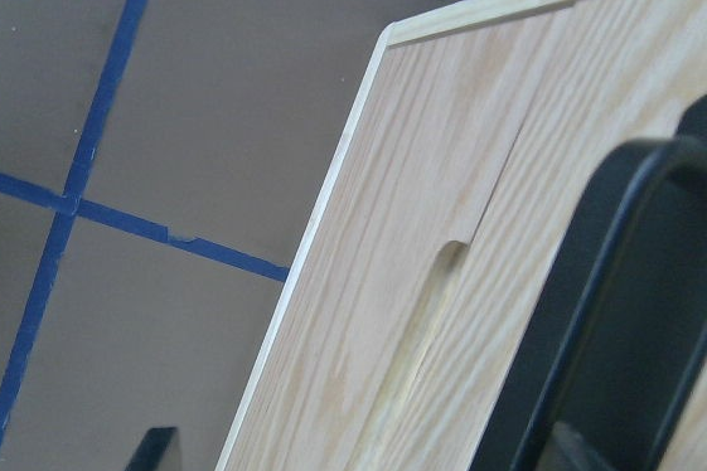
How far are the fingers' ends from the drawer at (x=619, y=100)?
The drawer at (x=619, y=100) is located 12.8 cm from the end effector's fingertips.
